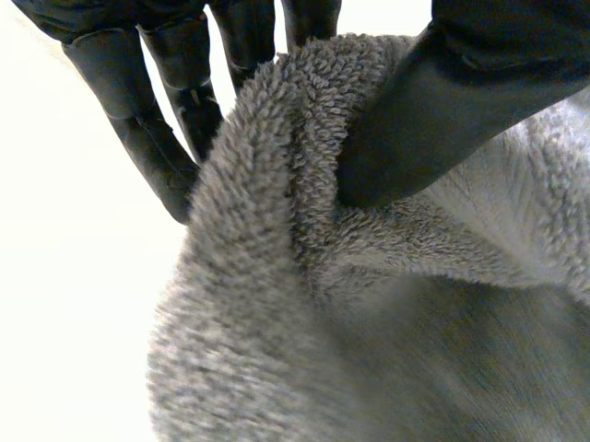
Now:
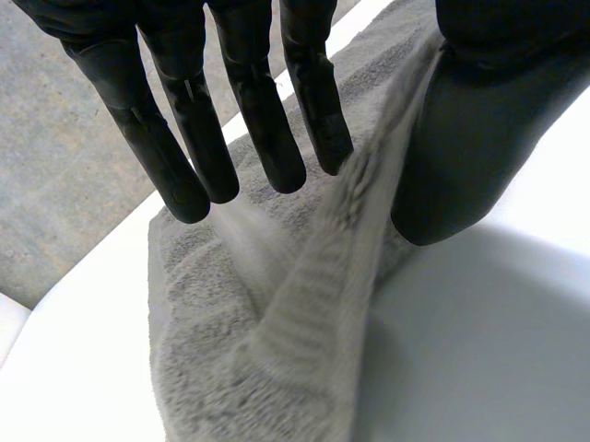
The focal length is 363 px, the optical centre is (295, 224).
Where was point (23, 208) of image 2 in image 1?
out of view
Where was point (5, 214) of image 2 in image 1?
out of view
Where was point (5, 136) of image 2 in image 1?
out of view
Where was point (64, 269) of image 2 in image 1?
out of view
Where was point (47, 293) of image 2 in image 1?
out of view
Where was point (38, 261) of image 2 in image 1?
out of view
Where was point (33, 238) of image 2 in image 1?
out of view
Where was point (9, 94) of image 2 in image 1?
out of view
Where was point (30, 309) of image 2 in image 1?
out of view
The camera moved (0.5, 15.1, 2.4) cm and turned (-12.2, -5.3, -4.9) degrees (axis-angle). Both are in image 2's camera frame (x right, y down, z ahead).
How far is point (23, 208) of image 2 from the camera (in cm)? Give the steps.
In image 1: out of view, so can't triangulate
Depth by eye ~ 57.1 cm
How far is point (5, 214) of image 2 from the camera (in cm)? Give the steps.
In image 1: out of view, so can't triangulate
Depth by eye ~ 56.5 cm
